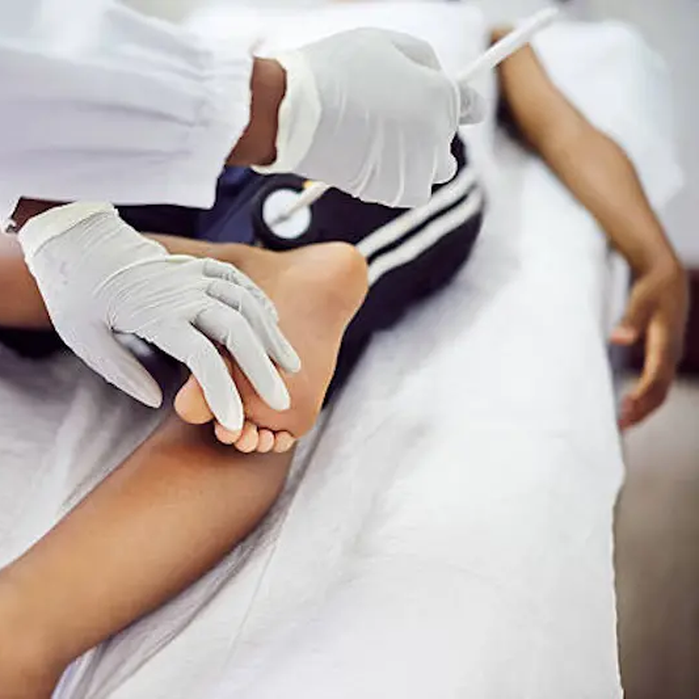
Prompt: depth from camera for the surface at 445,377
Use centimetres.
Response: 119.9

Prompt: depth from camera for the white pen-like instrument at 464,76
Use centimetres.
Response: 104.6

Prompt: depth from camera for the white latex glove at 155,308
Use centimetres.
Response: 101.4

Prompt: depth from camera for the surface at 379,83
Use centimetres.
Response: 98.5

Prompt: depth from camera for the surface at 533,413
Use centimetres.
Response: 115.1

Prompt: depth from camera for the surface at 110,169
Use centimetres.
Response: 91.7

